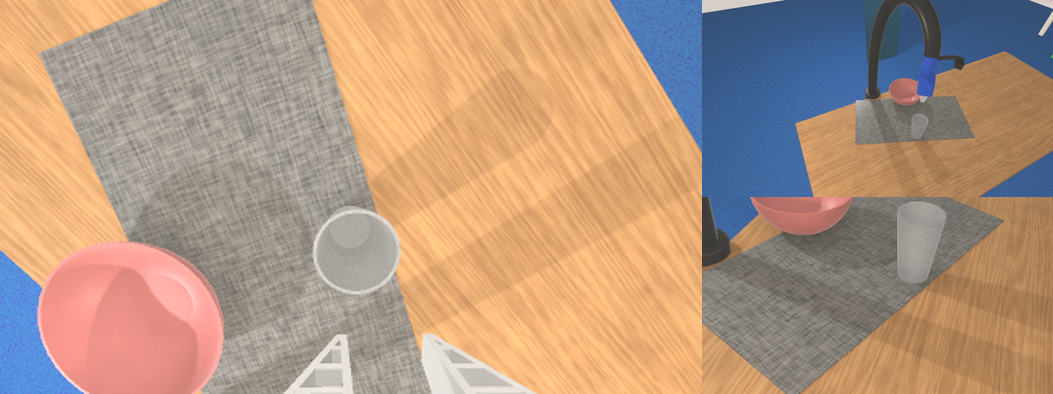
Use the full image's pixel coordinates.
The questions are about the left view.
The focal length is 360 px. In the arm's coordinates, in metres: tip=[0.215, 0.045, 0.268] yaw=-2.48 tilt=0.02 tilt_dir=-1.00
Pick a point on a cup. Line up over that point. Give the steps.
Cup: pixel (356, 251)
Spot straight below the gripper: (352, 236)
Gap right in the picture ≈ 0.004 m
Gap up in the picture ≈ -0.013 m
Picture right, in the arm's axes = (cos(yaw), sin(yaw)) = (cos(-2.48), sin(-2.48)) = (-0.789, -0.614)
Picture up, in the arm's axes = (-sin(yaw), cos(yaw)) = (0.614, -0.789)
Move = gap right · picture right + gap up · picture up = 0.004 · (-0.789, -0.614) + (-0.013) · (0.614, -0.789) = (-0.011, 0.008) m
New position = tip + move = (0.215, 0.045) + (-0.011, 0.008) = (0.204, 0.053) m
Length of the move = √((-0.011)² + 0.008²) = 0.014 m
Lined up already (within 0.02 m)? 0.014 < 0.02, so yes
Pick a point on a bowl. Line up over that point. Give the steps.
Bowl: pixel (131, 325)
Spot straight below the gripper: (352, 236)
Gap right in the picture ≈ -0.271 m
Gap up in the picture ≈ -0.107 m
Picture right, in the arm's axes = (cos(yaw), sin(yaw)) = (cos(-2.48), sin(-2.48)) = (-0.789, -0.614)
Picture up, in the arm's axes = (-sin(yaw), cos(yaw)) = (0.614, -0.789)
Move = gap right · picture right + gap up · picture up = -0.271 · (-0.789, -0.614) + (-0.107) · (0.614, -0.789) = (0.148, 0.251) m
New position = tip + move = (0.215, 0.045) + (0.148, 0.251) = (0.363, 0.296) m
Length of the move = √(0.148² + 0.251²) = 0.291 m
Lined up already (within 0.02 m)? 0.291 ≥ 0.02, so no
